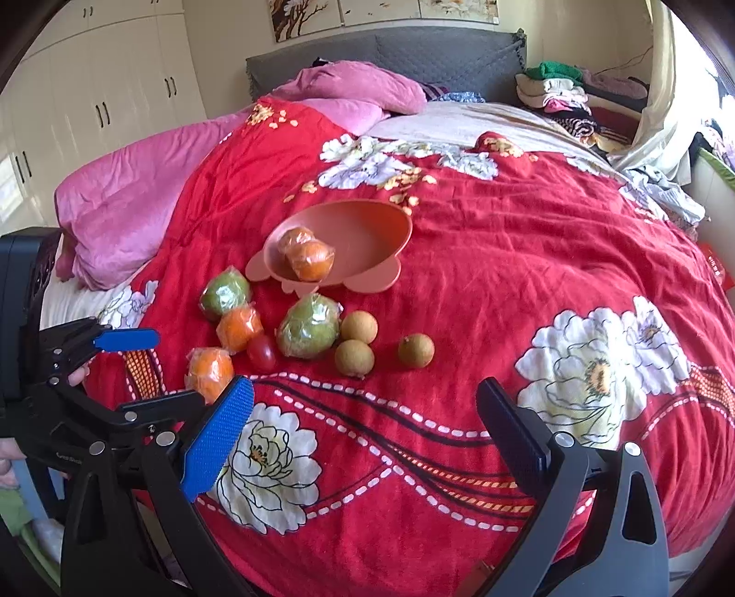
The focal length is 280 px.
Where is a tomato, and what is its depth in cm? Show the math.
Location: (261, 349)
Opposite edges: (259, 334), (262, 373)
Size in pixels = sqrt((262 - 259)**2 + (373 - 334)**2) = 39 px
Real size ~ 3.0 cm
Depth = focal length * real size / size in pixels = 280 * 3.0 / 39 = 21.5 cm
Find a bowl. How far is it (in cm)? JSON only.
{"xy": [368, 233], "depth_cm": 29.4}
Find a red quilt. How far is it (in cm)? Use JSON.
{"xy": [539, 280], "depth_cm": 19.9}
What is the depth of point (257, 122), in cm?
44.0
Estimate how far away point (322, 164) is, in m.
0.500
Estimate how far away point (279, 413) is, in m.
0.173
